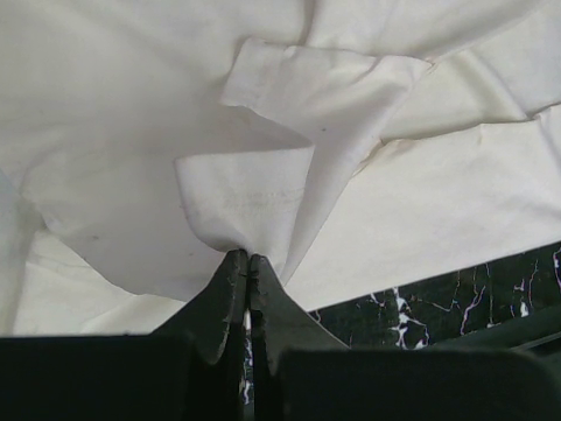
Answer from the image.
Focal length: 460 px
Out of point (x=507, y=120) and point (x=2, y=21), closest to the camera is point (x=2, y=21).
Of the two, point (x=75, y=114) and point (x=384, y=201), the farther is point (x=384, y=201).
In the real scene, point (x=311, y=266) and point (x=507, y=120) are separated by 18 cm, point to point.
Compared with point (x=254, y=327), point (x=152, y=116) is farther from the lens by 16 cm.
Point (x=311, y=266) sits 31 cm from the camera.
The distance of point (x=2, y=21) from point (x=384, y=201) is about 25 cm.
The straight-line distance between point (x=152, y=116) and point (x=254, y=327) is 19 cm.
